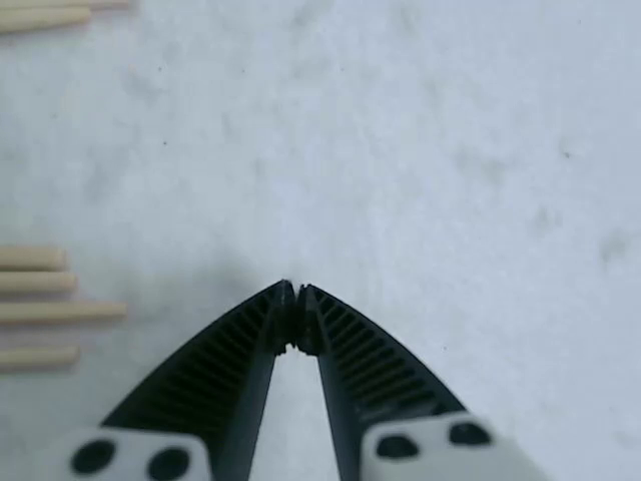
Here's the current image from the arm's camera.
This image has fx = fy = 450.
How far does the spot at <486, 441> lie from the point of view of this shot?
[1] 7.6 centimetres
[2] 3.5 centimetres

1

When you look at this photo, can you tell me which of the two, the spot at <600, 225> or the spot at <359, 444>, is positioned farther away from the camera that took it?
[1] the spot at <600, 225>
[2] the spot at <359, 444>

1

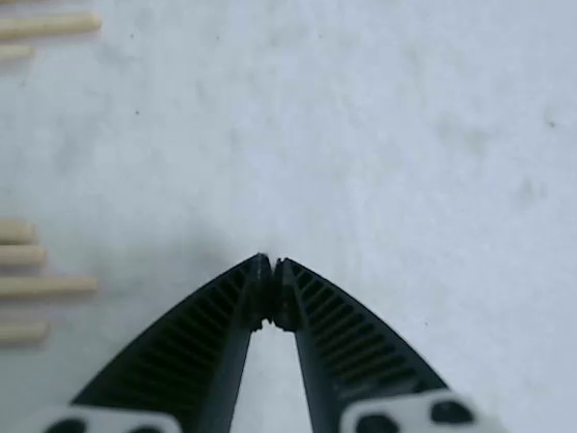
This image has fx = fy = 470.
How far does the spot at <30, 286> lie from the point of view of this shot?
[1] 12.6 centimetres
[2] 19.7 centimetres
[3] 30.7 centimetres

1

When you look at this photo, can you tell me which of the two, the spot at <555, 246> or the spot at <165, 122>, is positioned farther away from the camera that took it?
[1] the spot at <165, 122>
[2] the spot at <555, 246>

2

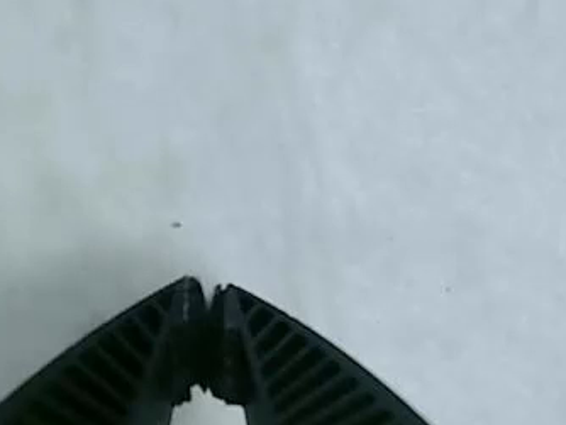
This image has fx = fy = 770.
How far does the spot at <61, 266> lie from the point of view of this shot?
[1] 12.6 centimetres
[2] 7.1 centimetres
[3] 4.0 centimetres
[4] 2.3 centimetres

1

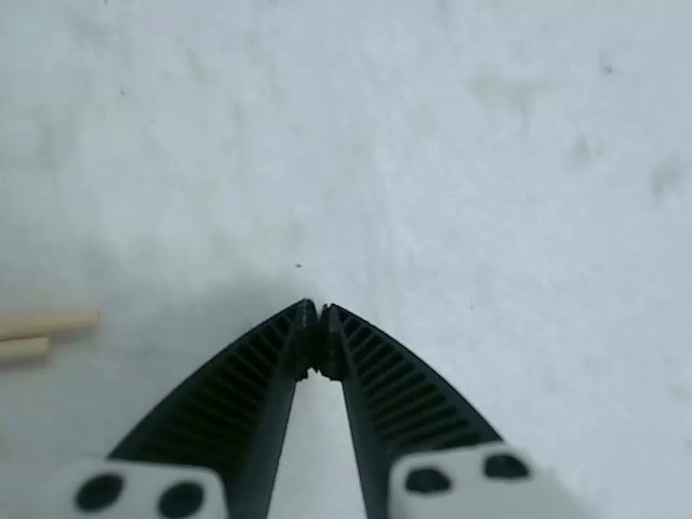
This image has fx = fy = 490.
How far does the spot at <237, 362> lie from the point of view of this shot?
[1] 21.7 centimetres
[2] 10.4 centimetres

2

